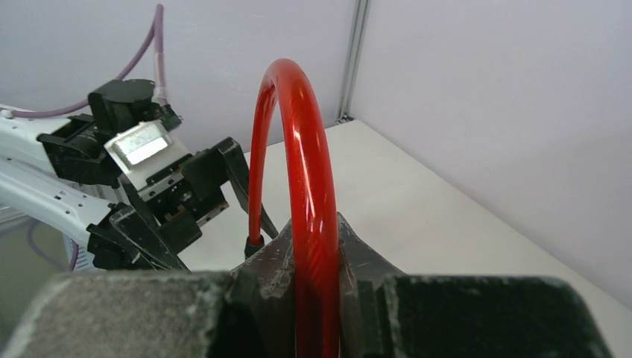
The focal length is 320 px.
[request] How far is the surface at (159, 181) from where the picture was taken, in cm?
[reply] 30 centimeters.
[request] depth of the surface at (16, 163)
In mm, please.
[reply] 449 millimeters.
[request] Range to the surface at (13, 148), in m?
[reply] 0.37 meters.
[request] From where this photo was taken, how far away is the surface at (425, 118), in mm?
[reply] 898 millimeters.
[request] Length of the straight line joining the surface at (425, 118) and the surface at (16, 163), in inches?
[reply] 34 inches.
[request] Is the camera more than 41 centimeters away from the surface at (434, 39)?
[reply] Yes.
